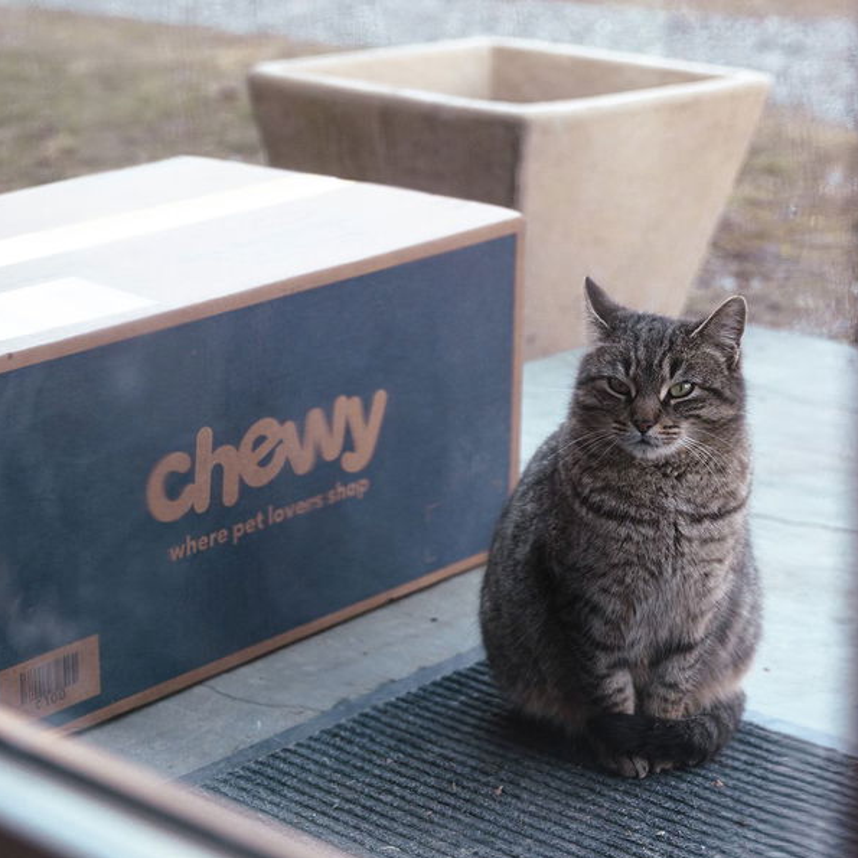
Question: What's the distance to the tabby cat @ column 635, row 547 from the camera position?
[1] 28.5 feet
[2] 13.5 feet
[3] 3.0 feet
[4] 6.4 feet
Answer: [4] 6.4 feet

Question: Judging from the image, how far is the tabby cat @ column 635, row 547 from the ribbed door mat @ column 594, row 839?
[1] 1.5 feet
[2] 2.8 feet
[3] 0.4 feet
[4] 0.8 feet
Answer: [4] 0.8 feet

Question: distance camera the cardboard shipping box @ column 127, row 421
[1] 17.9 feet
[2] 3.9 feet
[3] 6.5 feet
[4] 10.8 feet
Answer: [3] 6.5 feet

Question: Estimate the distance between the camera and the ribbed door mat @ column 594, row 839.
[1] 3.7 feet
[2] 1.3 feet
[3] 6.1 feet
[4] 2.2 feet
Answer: [3] 6.1 feet

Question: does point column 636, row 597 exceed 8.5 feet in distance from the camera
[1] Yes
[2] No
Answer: [2] No

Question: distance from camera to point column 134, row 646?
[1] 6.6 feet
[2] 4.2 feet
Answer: [1] 6.6 feet

